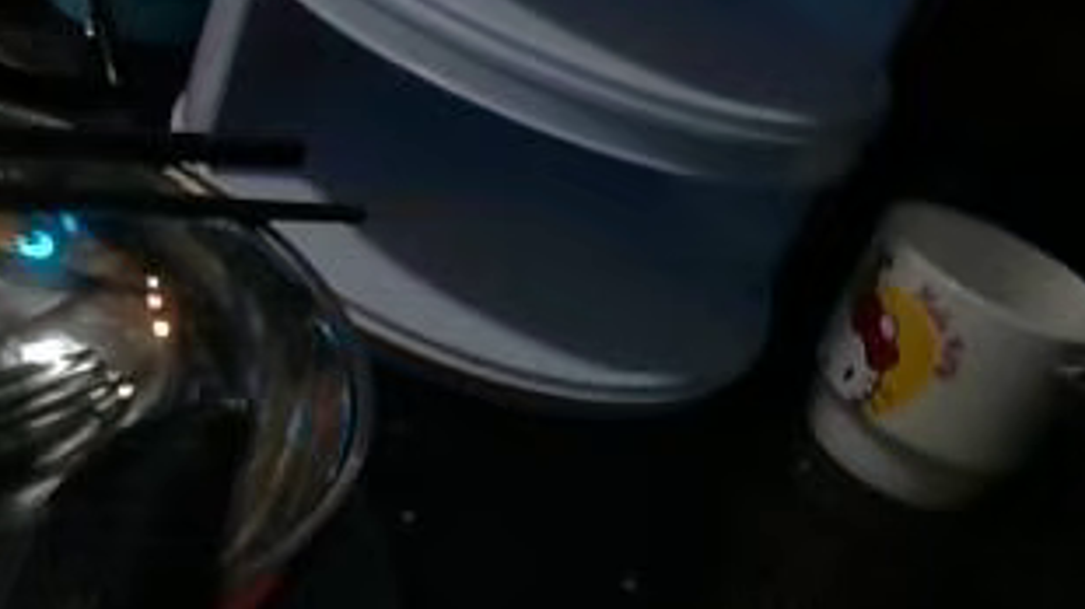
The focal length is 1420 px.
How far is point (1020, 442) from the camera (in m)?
0.47
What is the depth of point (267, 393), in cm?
28.8
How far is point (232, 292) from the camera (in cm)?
31.0
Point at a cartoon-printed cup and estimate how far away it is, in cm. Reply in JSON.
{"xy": [960, 320], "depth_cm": 44.9}
